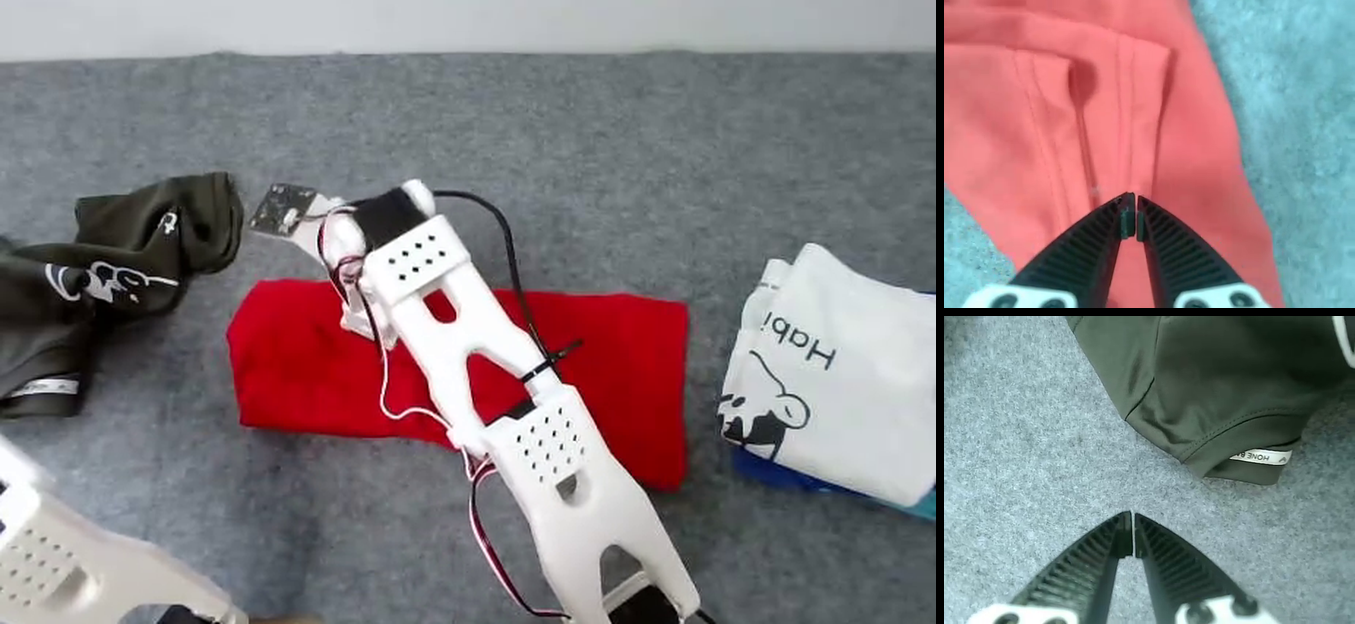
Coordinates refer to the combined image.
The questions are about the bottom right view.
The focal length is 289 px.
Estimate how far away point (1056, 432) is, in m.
0.257
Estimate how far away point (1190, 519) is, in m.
0.238
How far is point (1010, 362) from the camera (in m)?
0.258
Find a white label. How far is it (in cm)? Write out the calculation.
Location: (1260, 456)
Edge pixels: (1234, 455), (1289, 458)
Span in the image = √((1289 - 1234)² + (458 - 455)²) = 55 px
True span ≈ 3.5 cm
Distance = focal length · true span / span in the image = 289 · 3.5 / 55 = 18.4 cm
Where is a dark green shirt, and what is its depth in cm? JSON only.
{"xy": [1214, 380], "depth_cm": 18.8}
